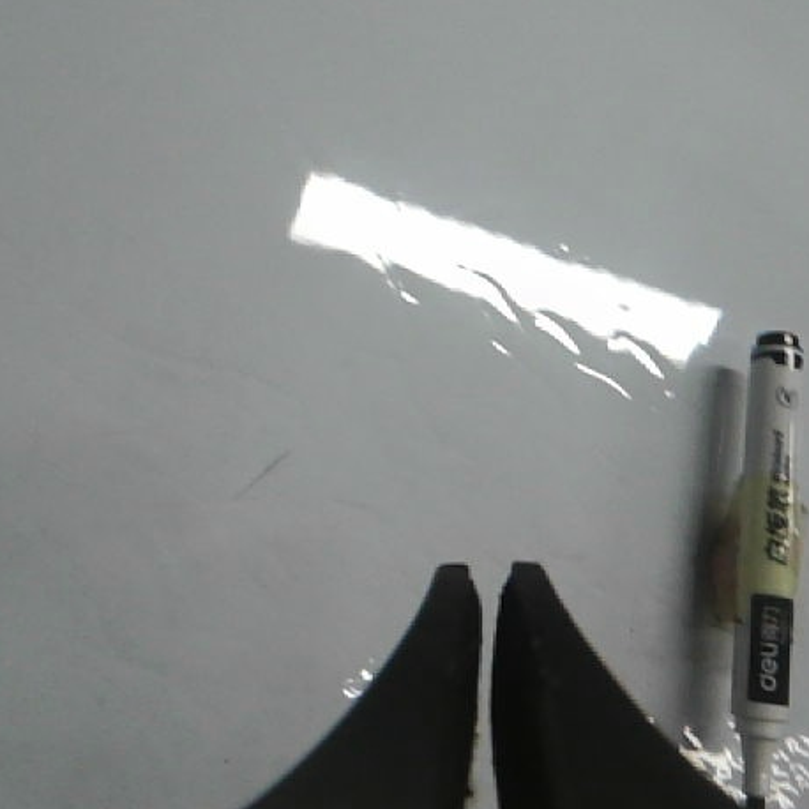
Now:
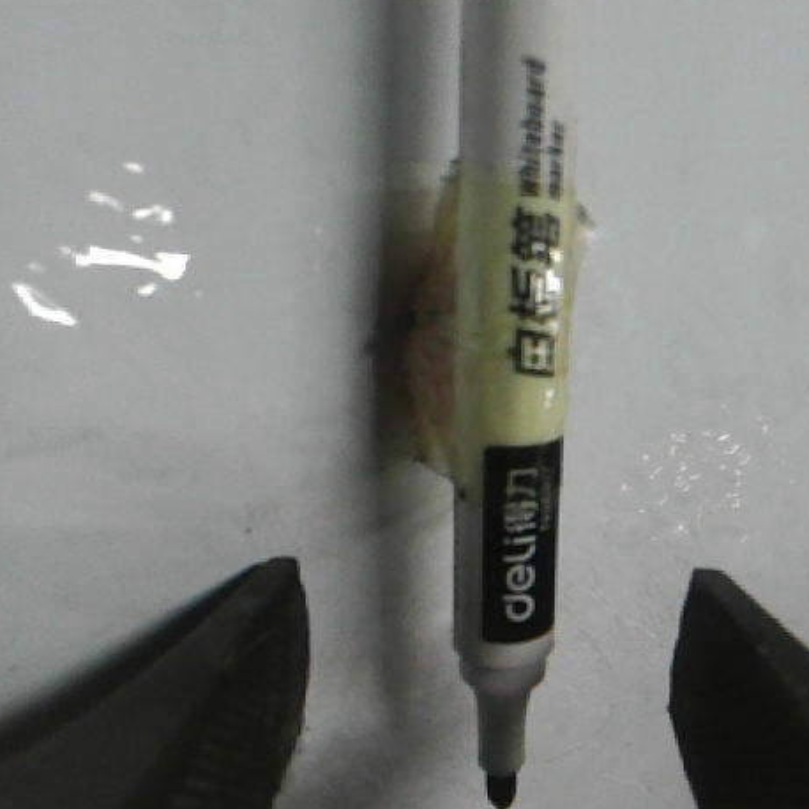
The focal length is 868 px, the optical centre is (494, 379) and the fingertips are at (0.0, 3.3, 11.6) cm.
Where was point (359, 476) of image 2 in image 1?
[684, 624]
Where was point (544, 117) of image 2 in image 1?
[782, 453]
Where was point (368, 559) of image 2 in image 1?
[686, 675]
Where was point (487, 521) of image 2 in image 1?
[752, 632]
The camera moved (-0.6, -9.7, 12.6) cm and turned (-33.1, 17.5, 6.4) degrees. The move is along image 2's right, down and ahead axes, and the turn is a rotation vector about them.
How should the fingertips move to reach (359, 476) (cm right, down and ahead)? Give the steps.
Same point in image 1: (684, 624)
Lens distortion: small
Corrected for the turn = (684, 624) rotated by (33.1, -17.5, -6.4) degrees = (406, 98)
Disparity in y = 98 - 476 = -378 px
Pixels from centre = 98 - 379 = -281 px
Depth = (focal length × move down - pixels from centre × move ahead) / disparity = (868 × (-9.7) - (-281) × 12.6) / (-378) = (-8419.6 - (-3540.6)) / (-378) = -4879 / (-378) = 12.9 cm
Right of the camera = (x - centre x) × depth / focal length = (359 - 494) × 12.9 / 868 = -2.0 cm
Down from the camera = (y - centre y) × depth / focal length = (476 - 379) × 12.9 / 868 = 1.4 cm
From the fingertips = (right, down, depth) - fingertips = (-2.0, 1.4, 12.9) - (0.0, 3.3, 11.6) = (-2.0, -1.9, 1.3) cm
Would closing now pinch that exact spot? no
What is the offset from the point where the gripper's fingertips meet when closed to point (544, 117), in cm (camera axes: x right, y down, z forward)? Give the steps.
Same point in image 1: (782, 453)
Lens distortion: small
Corrected for the turn = (782, 453) rotated by (33.1, -17.5, -6.4) degrees = (496, -101)
Disparity in y = -101 - 117 = -218 px
Pixels from centre = -101 - 379 = -480 px
Depth = (focal length × move down - pixels from centre × move ahead) / disparity = (868 × (-9.7) - (-480) × 12.6) / (-218) = (-8419.6 - (-6048)) / (-218) = -2371.6 / (-218) = 10.9 cm
Right of the camera = (x - centre x) × depth / focal length = (544 - 494) × 10.9 / 868 = 0.6 cm
Down from the camera = (y - centre y) × depth / focal length = (117 - 379) × 10.9 / 868 = -3.3 cm
From the fingertips = (right, down, depth) - fingertips = (0.6, -3.3, 10.9) - (0.0, 3.3, 11.6) = (0.6, -6.6, -0.7) cm
Would closing now pinch that exact spot? no
